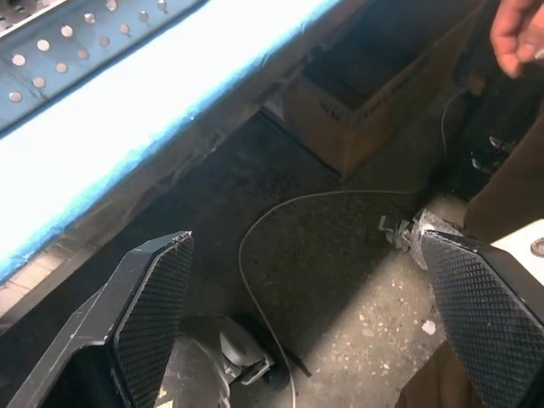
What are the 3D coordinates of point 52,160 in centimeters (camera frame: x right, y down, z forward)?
(-12.7, -2.7, 19.9)

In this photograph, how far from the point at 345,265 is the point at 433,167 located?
39.0 centimetres

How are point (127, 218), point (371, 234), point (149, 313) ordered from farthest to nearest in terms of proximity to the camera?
1. point (371, 234)
2. point (127, 218)
3. point (149, 313)

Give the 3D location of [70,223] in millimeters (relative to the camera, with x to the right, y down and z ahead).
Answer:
(-111, 11, 190)

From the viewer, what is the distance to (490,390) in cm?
7.3

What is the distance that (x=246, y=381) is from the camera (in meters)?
0.634

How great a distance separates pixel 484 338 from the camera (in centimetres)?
7.5

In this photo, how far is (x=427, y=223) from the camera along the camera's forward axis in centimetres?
79.3

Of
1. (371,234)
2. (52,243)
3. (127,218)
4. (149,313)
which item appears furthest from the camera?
(371,234)

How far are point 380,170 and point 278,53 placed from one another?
78.4cm

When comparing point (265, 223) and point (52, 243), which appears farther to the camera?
point (265, 223)

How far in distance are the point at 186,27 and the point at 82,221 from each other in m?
0.150

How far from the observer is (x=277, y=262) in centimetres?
86.6

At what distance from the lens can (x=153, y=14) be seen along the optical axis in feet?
0.743

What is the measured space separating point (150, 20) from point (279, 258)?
70.2 cm

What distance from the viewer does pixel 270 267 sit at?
2.828ft

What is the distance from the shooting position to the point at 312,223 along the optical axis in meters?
0.904

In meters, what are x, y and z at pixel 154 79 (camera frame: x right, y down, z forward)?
(-0.074, -0.082, 0.221)

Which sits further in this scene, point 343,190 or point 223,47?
point 343,190

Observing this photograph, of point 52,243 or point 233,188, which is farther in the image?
point 233,188

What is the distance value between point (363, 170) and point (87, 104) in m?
0.845

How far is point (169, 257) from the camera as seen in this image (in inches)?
3.34
